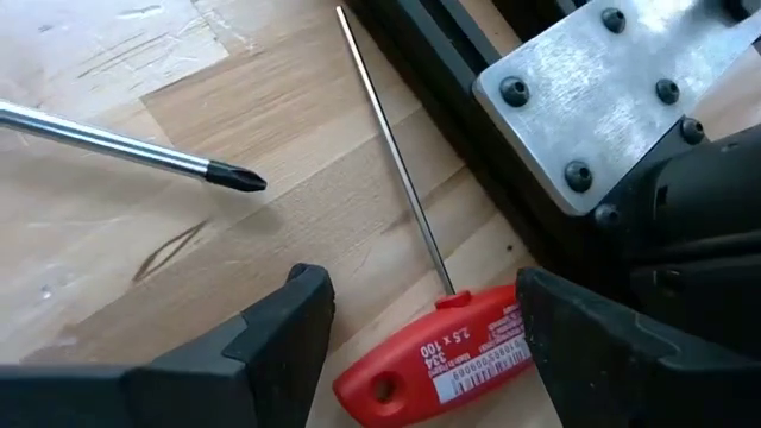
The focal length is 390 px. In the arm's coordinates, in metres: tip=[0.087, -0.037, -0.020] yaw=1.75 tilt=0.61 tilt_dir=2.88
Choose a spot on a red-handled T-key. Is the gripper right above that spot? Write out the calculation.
Red-handled T-key: pixel (446, 350)
Where the gripper would land: (421, 280)
Error right in the image ~ 0.001 m
Error up in the image ~ -0.017 m
Image right, in the arm's axes = (cos(yaw), sin(yaw)) = (cos(1.75), sin(1.75)) = (-0.178, 0.984)
Image up, in the arm's axes = (-sin(yaw), cos(yaw)) = (-0.984, -0.178)
Move = error right * image right + error up * image up = 0.001 * (-0.178, 0.984) + (-0.017) * (-0.984, -0.178) = (0.017, 0.004) m
Goal = tip + move = (0.087, -0.037) + (0.017, 0.004) = (0.104, -0.033) m
Length of the move = sqrt(0.017**2 + 0.004**2) = 0.017 m
Lined up (within 0.02 m)? 0.017 < 0.02, so yes
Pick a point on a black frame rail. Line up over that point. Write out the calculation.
Black frame rail: pixel (463, 107)
Where the gripper would land: (421, 280)
Error right in the image ~ 0.012 m
Error up in the image ~ 0.053 m
Image right, in the arm's axes = (cos(yaw), sin(yaw)) = (cos(1.75), sin(1.75)) = (-0.178, 0.984)
Image up, in the arm's axes = (-sin(yaw), cos(yaw)) = (-0.984, -0.178)
Move = error right * image right + error up * image up = 0.012 * (-0.178, 0.984) + 0.053 * (-0.984, -0.178) = (-0.054, 0.002) m
Goal = tip + move = (0.087, -0.037) + (-0.054, 0.002) = (0.033, -0.035) m
Length of the move = sqrt((-0.054)**2 + 0.002**2) = 0.054 m
Lined up before moving (within 0.02 m)? 0.054 >= 0.02, so no
